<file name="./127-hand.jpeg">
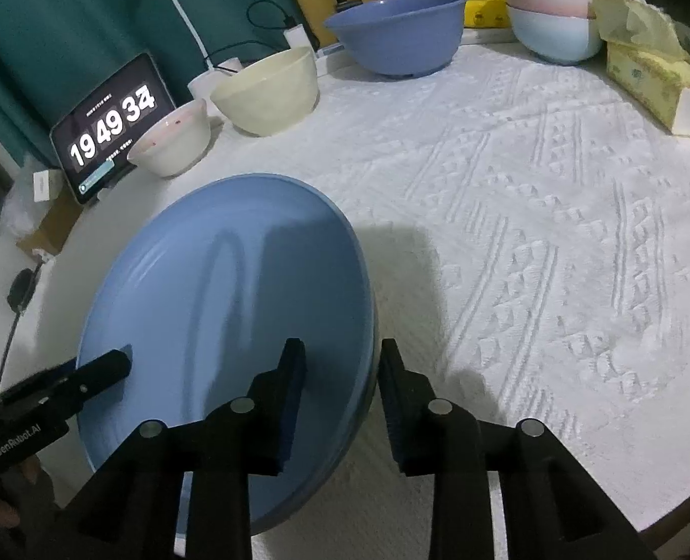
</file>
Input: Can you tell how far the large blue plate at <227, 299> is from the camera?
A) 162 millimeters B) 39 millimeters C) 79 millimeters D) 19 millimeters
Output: A)
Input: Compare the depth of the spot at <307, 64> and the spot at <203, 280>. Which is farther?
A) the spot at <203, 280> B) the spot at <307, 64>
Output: B)
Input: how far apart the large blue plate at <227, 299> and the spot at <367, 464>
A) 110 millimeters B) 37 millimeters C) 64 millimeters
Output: A)
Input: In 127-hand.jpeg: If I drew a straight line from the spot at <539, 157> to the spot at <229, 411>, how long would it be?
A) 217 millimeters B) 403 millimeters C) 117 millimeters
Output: A)
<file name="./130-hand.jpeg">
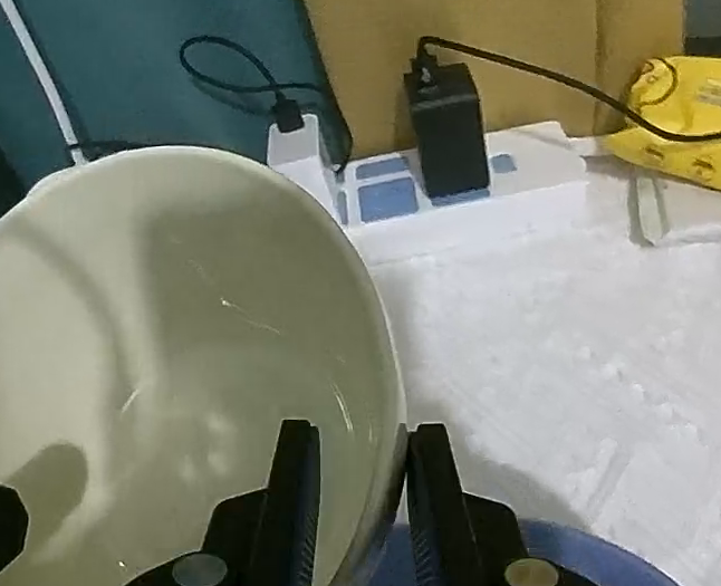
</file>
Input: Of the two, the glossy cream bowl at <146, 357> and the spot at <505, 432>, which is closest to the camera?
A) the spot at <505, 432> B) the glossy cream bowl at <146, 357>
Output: B)
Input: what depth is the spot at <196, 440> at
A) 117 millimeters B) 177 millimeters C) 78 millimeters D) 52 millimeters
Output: B)
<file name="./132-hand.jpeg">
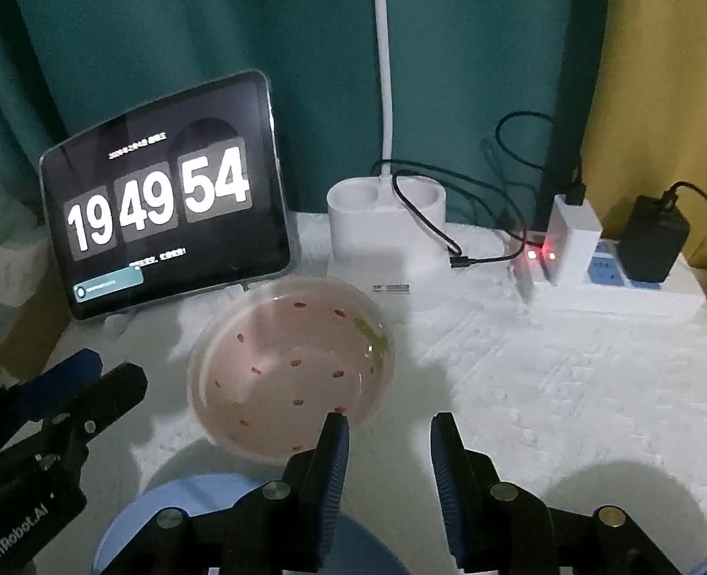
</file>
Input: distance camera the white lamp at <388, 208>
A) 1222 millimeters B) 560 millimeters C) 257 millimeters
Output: C)
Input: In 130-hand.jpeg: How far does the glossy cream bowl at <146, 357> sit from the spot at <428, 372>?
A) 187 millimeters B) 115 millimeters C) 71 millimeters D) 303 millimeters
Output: A)
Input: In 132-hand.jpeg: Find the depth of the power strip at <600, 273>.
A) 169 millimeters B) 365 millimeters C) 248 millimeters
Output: C)
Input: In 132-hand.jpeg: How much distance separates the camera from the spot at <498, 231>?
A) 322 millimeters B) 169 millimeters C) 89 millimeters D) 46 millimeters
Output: A)
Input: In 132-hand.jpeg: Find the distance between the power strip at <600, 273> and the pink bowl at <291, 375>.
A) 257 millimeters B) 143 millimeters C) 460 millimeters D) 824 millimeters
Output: A)
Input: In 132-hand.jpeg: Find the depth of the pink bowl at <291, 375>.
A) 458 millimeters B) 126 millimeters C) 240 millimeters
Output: C)
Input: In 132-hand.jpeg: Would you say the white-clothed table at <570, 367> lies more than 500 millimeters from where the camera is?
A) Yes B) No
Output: B)
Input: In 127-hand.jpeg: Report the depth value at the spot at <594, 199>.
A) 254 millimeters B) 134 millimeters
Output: B)
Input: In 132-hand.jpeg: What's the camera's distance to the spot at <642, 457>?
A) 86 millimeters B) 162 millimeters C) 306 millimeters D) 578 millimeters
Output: B)
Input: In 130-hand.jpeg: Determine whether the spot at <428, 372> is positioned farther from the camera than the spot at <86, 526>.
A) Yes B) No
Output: A)
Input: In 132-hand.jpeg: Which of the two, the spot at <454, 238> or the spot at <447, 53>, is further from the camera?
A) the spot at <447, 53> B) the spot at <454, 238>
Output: B)
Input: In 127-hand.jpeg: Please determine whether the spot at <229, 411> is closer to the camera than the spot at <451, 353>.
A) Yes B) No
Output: A)
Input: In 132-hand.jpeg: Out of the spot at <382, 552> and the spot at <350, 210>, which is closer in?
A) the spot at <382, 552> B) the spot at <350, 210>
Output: A)
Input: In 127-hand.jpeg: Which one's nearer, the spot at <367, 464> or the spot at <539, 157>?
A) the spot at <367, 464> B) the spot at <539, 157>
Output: A)
